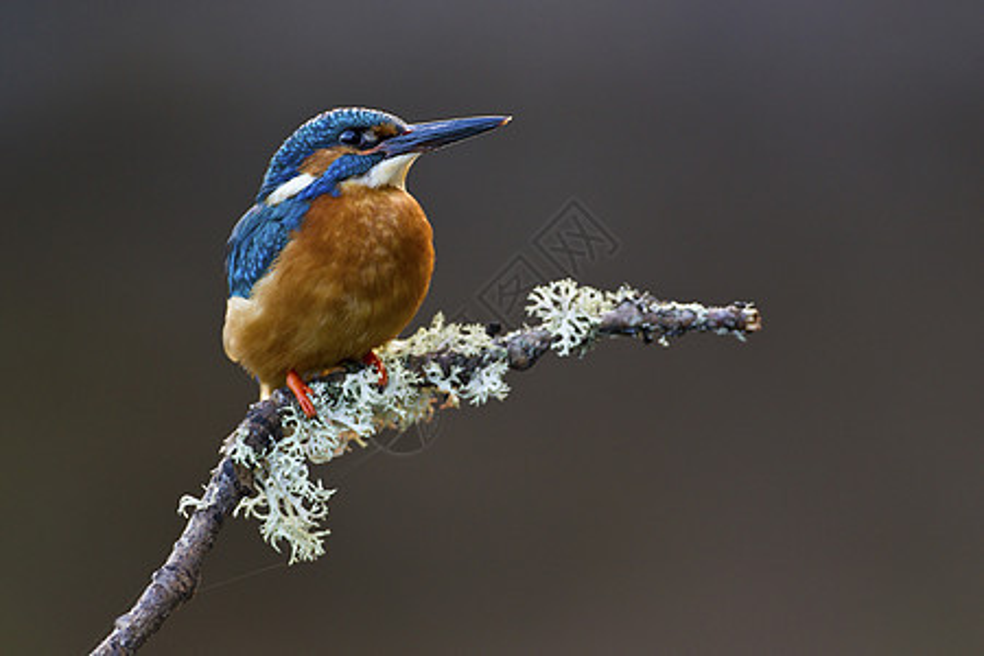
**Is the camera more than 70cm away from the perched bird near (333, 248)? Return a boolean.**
false

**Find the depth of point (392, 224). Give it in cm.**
Looks like 44.7cm.

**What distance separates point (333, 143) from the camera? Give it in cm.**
That's 45.0cm.

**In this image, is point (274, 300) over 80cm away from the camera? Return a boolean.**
false

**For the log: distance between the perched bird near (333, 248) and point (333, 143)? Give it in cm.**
Around 3.4cm.

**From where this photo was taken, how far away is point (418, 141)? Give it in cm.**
About 44.2cm from the camera.

